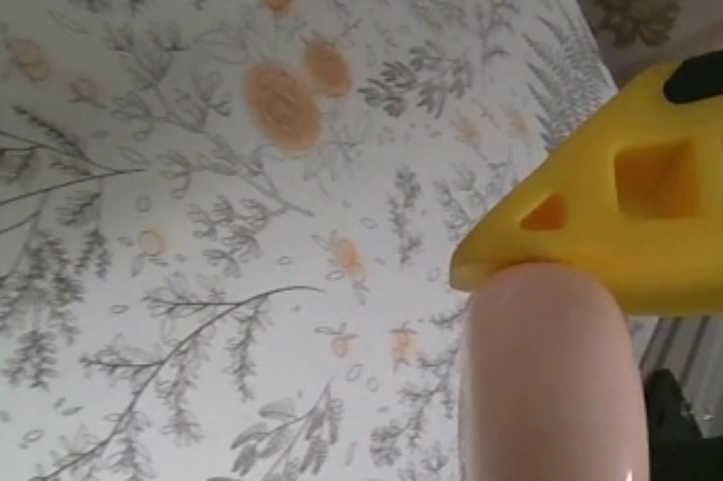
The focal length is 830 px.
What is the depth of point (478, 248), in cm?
11.1
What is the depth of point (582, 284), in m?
0.103
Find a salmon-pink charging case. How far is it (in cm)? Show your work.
Location: (552, 403)
Edge pixels: (461, 450), (647, 450)
Size in the image = 647 - 461 = 186 px
Real size ≈ 2.1 cm
Distance = focal length × real size / size in the image = 830 × 2.1 / 186 = 9.4 cm
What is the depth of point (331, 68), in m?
0.374
